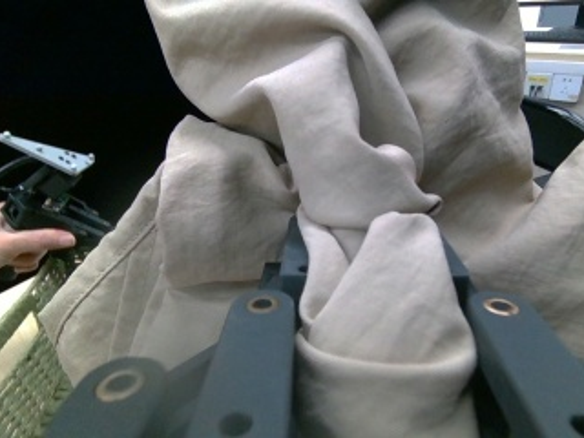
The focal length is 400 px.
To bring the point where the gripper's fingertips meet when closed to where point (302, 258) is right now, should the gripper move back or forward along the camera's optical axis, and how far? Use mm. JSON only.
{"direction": "back", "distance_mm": 23}

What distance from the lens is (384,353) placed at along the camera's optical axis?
0.07m

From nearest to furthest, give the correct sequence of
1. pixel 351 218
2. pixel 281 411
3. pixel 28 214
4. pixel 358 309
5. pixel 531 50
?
pixel 281 411, pixel 358 309, pixel 351 218, pixel 28 214, pixel 531 50

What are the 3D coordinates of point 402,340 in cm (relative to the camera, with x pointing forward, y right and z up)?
(6.6, 1.9, -2.1)

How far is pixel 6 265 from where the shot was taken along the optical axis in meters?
0.43

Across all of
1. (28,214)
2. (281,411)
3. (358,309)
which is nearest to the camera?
(281,411)

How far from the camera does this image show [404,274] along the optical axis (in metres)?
0.07

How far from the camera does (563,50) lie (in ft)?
4.16

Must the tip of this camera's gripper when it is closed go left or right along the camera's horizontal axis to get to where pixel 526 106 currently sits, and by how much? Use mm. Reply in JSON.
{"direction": "right", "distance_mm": 479}

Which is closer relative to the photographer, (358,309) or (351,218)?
(358,309)

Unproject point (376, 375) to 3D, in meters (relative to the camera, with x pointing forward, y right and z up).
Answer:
(0.062, 0.014, -0.025)

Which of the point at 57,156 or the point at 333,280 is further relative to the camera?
the point at 57,156

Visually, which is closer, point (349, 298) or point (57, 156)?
point (349, 298)

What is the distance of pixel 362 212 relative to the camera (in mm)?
94

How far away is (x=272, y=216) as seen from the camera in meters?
0.12

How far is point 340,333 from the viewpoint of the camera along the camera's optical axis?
0.226ft

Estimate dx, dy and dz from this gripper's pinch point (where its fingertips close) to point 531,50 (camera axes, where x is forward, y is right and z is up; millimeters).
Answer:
(1218, 830, 603)

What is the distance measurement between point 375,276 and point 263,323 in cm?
2.3

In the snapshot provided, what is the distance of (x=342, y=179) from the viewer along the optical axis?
0.09m

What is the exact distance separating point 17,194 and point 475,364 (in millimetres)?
477

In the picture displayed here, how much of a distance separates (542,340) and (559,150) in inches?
35.78

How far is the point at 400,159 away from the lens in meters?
0.09

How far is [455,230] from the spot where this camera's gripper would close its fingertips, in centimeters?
4.8

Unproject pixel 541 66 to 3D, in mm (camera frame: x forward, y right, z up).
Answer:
(1260, 836, 512)

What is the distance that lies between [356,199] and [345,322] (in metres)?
0.03

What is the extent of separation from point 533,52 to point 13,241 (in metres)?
1.55
